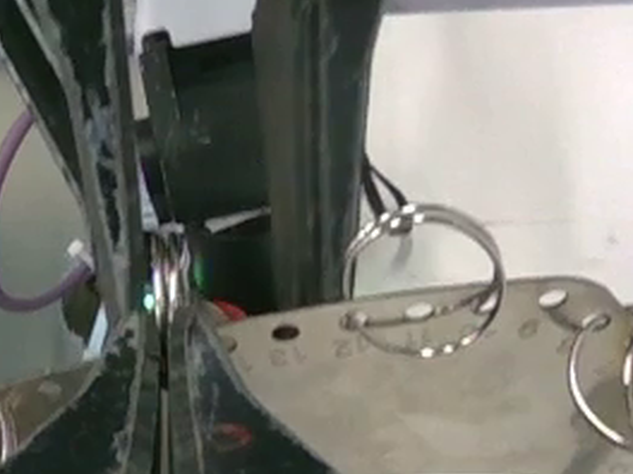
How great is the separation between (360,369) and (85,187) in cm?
4.9

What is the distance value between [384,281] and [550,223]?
0.09 m

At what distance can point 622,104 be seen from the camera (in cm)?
61.0

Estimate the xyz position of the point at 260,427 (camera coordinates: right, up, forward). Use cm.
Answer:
(-0.6, -1.8, 9.9)

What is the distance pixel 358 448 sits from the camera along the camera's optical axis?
0.16m

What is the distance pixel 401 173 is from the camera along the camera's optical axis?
578mm

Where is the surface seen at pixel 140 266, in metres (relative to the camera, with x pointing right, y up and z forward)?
(-0.026, -0.004, 0.149)

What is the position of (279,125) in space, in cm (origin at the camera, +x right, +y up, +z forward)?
(-0.6, 1.7, 15.9)

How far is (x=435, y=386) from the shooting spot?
16.0 centimetres

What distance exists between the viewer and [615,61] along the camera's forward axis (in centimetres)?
63.9

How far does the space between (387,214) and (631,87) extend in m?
0.19

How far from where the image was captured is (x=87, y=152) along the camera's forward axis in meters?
0.14

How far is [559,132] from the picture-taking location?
0.59 m

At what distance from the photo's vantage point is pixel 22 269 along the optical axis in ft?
1.80

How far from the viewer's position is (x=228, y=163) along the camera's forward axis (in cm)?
43.2
